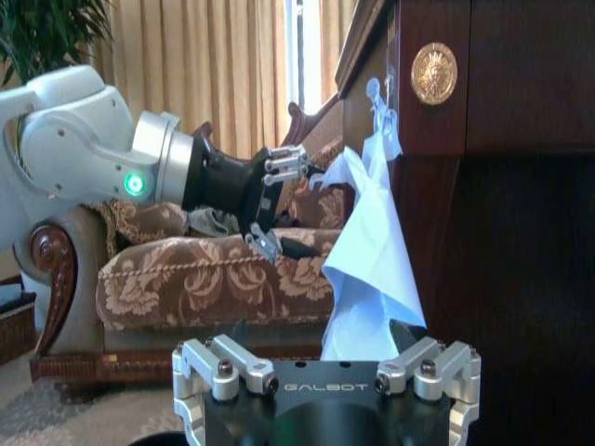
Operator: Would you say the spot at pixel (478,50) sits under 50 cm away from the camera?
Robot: yep
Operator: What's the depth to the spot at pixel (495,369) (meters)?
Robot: 0.341 m
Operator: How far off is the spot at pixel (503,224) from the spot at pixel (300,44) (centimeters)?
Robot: 244.2 cm
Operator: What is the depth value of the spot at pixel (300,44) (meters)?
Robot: 2.475 m
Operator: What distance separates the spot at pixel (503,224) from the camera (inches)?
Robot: 12.7 in
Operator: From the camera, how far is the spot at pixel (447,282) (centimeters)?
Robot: 33.4 cm
